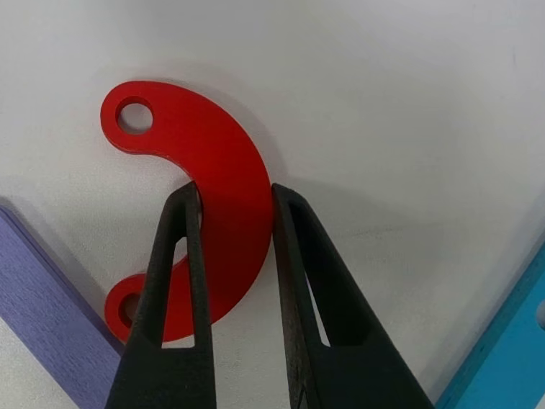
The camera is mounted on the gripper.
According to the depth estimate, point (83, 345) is 4 in from the camera.
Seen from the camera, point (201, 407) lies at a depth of 3 in.
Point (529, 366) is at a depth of 5 in.
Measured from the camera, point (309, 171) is 5 in away.
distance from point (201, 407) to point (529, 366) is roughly 4 in
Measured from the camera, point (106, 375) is 4 in away.
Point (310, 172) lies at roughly 5 in from the camera.
